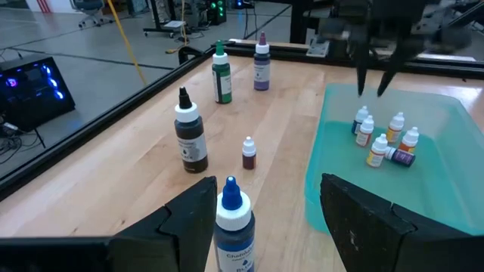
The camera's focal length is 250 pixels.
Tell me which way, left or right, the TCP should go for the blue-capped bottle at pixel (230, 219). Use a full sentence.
In the photo, the blue-capped bottle at pixel (230, 219) is found to the left of the gripper.
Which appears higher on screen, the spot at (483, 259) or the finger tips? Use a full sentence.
The finger tips are higher in the 2D image.
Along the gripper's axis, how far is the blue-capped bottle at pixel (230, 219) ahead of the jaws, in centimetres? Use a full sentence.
Counting only the direction the gripper points, the blue-capped bottle at pixel (230, 219) is ahead of the jaw tips by 5.2 centimetres.
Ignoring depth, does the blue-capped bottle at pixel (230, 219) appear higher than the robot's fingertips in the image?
No.
